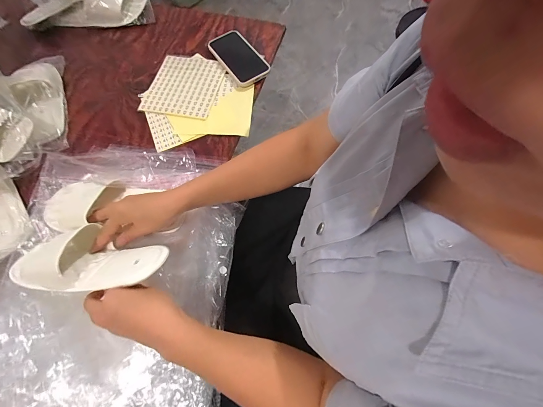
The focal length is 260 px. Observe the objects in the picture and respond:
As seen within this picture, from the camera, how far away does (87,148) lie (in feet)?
1.763

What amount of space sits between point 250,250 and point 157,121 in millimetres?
343

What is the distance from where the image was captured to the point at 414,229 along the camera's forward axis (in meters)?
0.164

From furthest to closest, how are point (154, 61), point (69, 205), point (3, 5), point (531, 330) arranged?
point (3, 5) → point (154, 61) → point (69, 205) → point (531, 330)

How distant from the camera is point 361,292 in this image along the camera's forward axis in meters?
0.207

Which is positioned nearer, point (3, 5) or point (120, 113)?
point (120, 113)

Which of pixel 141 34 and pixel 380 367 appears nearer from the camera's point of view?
pixel 380 367

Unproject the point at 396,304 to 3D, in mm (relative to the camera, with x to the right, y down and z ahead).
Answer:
(85, 69, 176)

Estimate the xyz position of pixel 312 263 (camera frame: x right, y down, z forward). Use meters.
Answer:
(0.045, 0.065, 0.282)

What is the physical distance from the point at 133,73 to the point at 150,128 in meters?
0.172

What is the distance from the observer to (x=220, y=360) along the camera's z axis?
30.6 centimetres

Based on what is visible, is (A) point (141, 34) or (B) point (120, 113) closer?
(B) point (120, 113)

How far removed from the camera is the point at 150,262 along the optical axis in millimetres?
353

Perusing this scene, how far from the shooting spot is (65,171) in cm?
48.8

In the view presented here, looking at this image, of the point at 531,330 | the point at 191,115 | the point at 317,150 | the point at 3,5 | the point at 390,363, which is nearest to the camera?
the point at 531,330

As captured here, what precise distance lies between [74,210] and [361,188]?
472 millimetres

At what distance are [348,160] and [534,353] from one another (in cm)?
19.1

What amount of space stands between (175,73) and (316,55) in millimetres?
1224

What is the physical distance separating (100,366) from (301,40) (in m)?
1.860

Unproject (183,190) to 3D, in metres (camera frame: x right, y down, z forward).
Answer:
(-0.136, -0.020, 0.401)

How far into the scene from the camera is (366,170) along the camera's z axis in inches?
9.48

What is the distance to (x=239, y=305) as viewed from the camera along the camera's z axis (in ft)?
1.654

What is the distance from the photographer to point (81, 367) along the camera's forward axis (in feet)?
1.186
